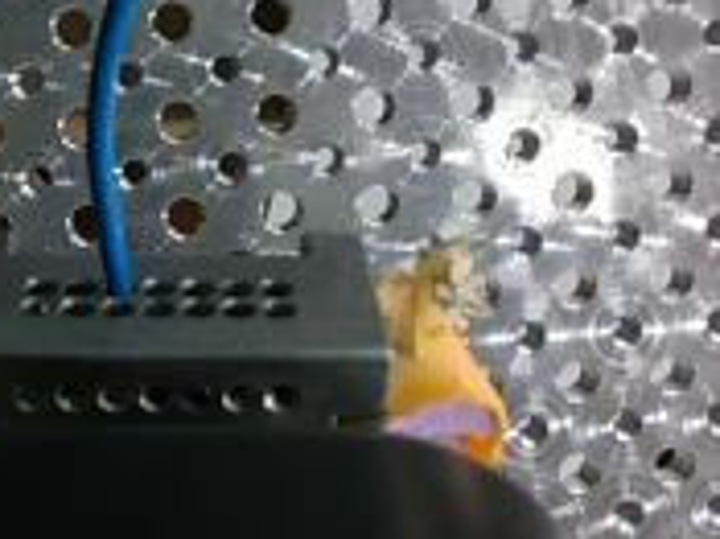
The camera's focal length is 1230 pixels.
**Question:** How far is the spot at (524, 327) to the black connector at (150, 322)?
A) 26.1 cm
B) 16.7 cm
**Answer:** B)

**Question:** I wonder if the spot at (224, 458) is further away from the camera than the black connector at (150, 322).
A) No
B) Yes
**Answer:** A)

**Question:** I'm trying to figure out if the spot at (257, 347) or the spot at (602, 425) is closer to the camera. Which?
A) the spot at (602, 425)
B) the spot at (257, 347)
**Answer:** B)

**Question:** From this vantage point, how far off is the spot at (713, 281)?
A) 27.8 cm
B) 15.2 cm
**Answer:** A)

